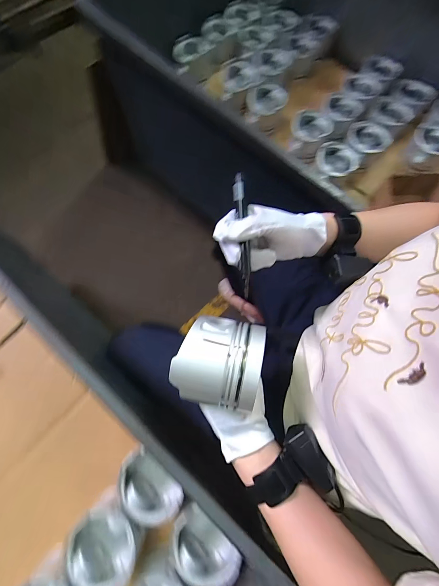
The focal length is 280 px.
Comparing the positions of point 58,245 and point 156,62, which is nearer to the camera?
point 156,62

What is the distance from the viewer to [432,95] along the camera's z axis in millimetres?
811

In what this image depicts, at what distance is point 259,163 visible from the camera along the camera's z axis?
566mm

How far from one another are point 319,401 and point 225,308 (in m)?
0.86

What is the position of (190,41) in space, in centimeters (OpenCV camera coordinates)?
(-8.7, -76.3, 84.4)

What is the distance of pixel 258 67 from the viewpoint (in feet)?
2.80

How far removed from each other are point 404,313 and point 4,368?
0.67 metres

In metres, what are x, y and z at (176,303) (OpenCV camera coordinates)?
(-0.237, 0.060, 1.518)

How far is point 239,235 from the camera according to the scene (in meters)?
0.29

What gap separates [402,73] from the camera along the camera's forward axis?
32.56 inches

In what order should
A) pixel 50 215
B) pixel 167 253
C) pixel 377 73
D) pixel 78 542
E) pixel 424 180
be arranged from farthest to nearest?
pixel 167 253 > pixel 50 215 > pixel 377 73 > pixel 424 180 > pixel 78 542

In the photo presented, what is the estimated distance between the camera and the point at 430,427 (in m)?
0.18

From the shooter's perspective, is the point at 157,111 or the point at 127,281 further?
the point at 127,281

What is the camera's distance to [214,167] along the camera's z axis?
0.95 m

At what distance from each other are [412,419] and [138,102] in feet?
2.87

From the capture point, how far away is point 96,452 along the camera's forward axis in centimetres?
52.4

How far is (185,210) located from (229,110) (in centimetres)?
42.3

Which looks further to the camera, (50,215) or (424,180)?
(50,215)

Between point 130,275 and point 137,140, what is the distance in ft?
2.29

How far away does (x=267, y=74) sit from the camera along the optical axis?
0.84 meters

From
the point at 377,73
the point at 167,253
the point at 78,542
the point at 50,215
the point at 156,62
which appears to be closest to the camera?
the point at 78,542

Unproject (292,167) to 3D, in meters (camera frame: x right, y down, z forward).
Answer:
(0.137, -0.233, 0.518)

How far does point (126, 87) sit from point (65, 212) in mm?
660
